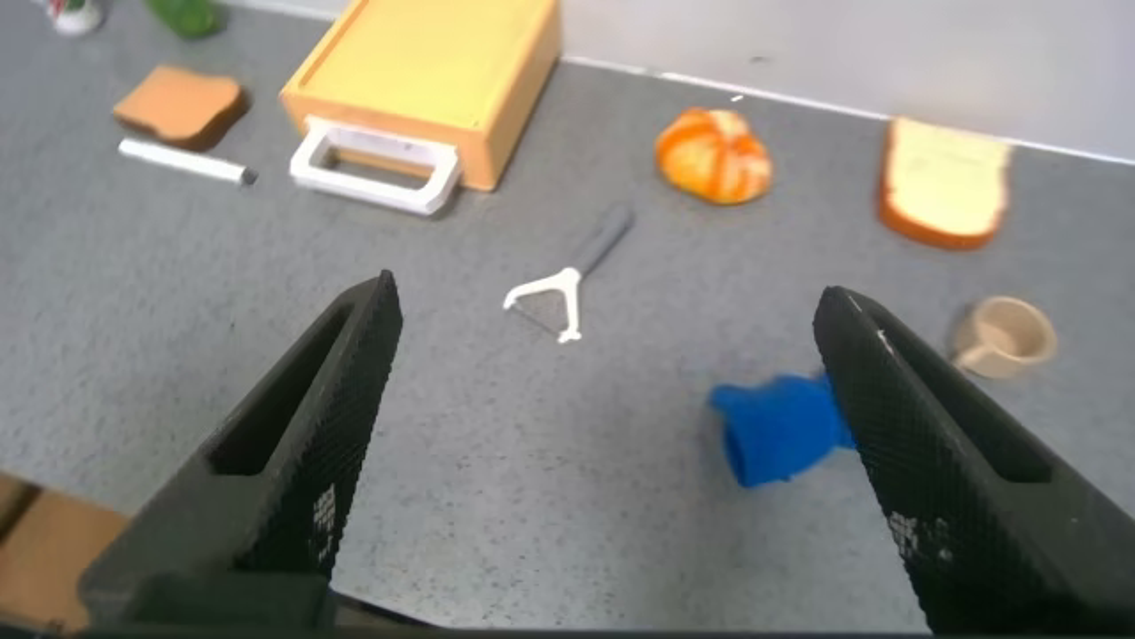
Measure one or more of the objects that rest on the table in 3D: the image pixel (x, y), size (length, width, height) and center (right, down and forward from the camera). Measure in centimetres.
1. beige mug: [1002, 336], [6.6, 6.0, 3.8], [33.2, 1.7, 44.5] cm
2. orange bread roll: [713, 155], [9.6, 8.4, 4.8], [13.4, -14.3, 52.9] cm

